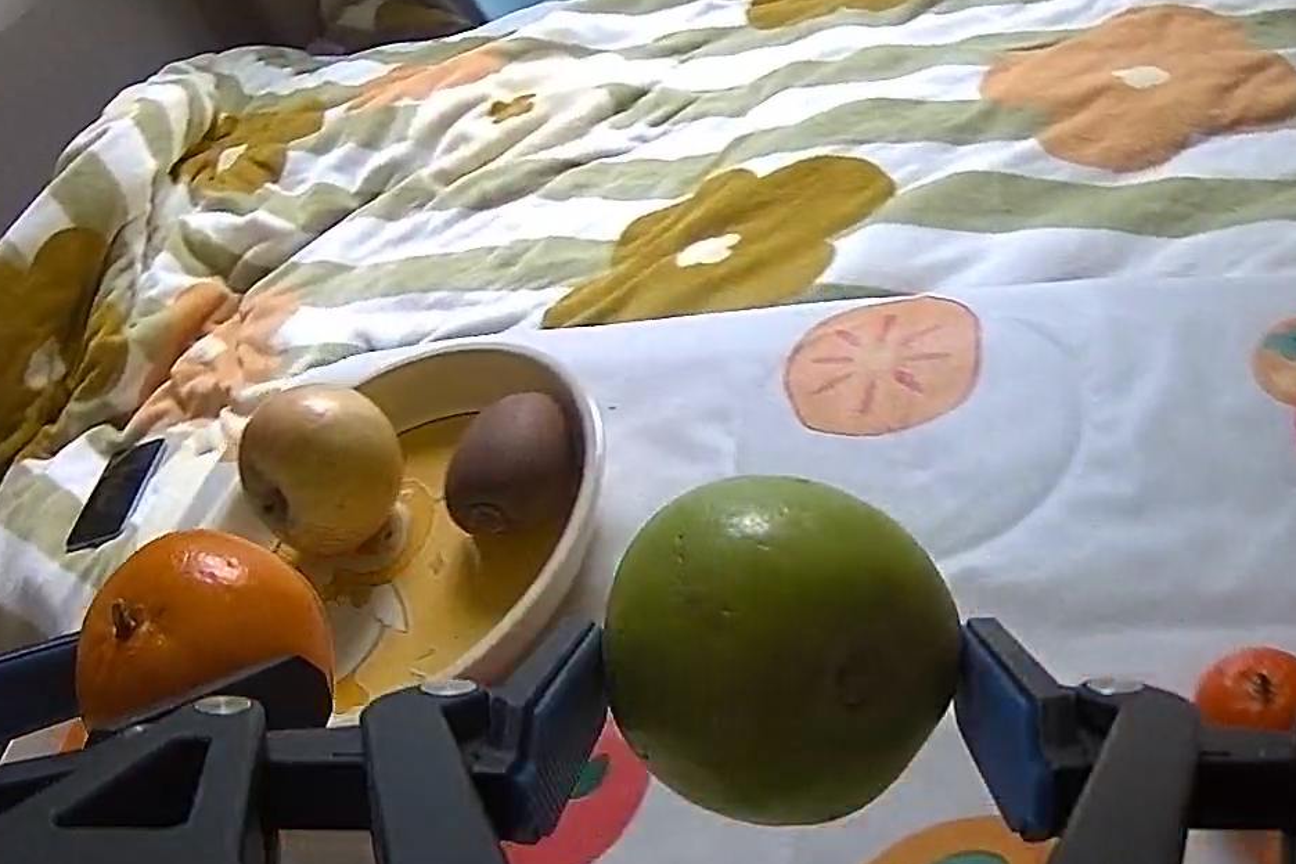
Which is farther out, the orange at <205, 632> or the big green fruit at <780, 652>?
The orange
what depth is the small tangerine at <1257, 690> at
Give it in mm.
239 mm
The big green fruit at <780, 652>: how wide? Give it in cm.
4.5 cm
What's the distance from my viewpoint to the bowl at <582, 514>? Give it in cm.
35.1 cm
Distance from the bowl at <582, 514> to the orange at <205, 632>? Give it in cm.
17.8 cm
